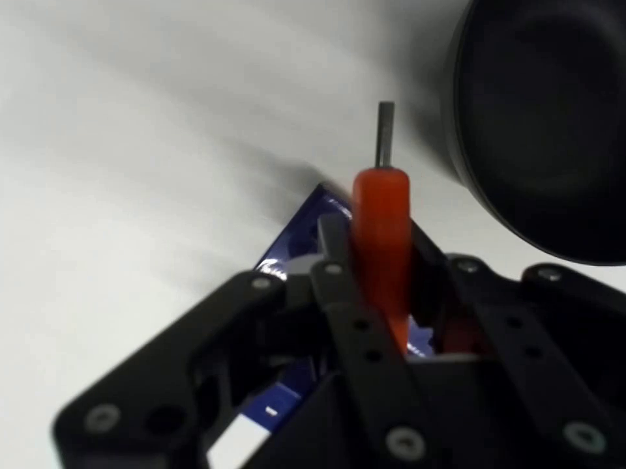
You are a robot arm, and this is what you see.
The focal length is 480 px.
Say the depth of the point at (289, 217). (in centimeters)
29.8 centimeters
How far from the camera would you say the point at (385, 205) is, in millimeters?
145 millimeters
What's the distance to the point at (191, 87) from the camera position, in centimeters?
28.5 centimeters
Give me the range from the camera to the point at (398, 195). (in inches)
5.7 inches
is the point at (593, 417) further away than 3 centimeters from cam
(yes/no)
yes
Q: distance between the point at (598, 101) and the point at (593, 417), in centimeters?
28.9 centimeters
